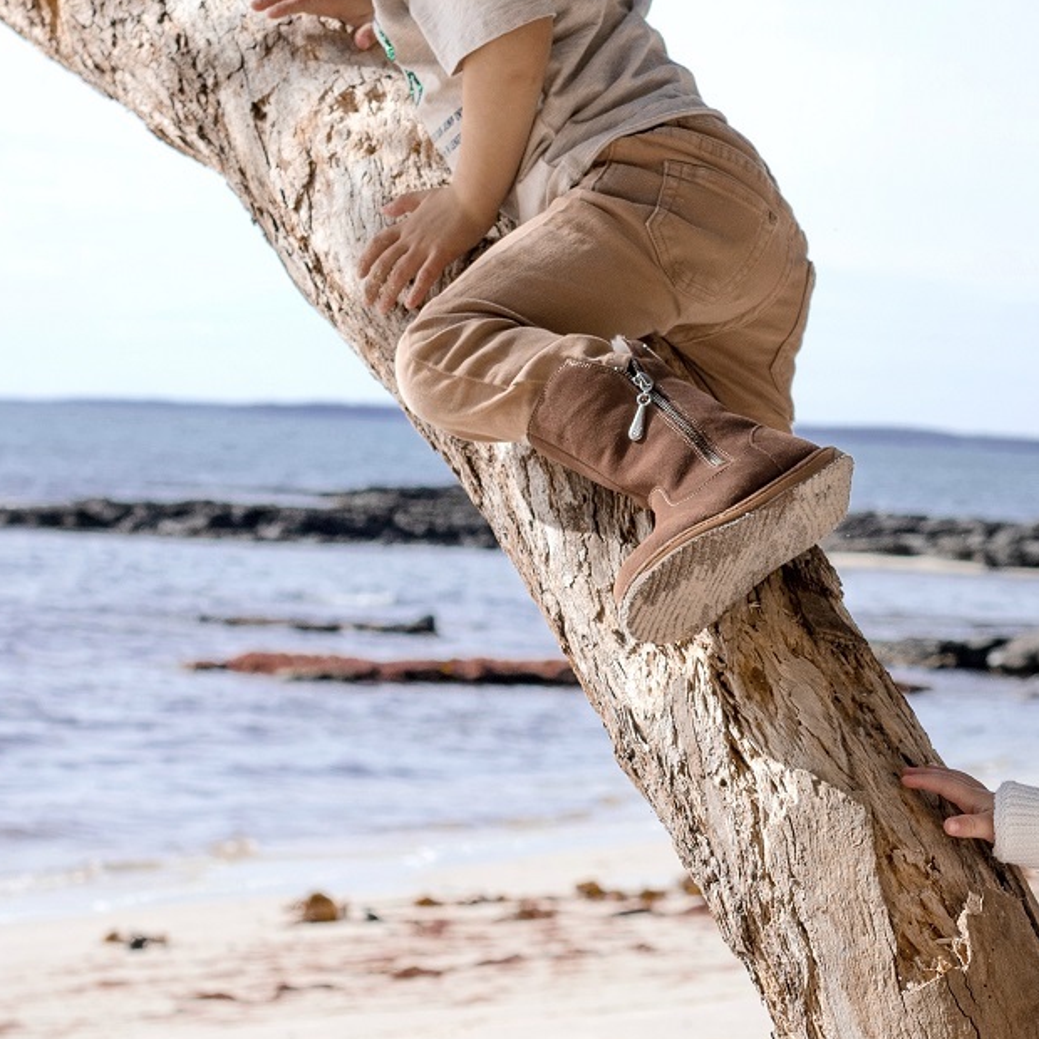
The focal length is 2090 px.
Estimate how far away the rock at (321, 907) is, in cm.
912.5
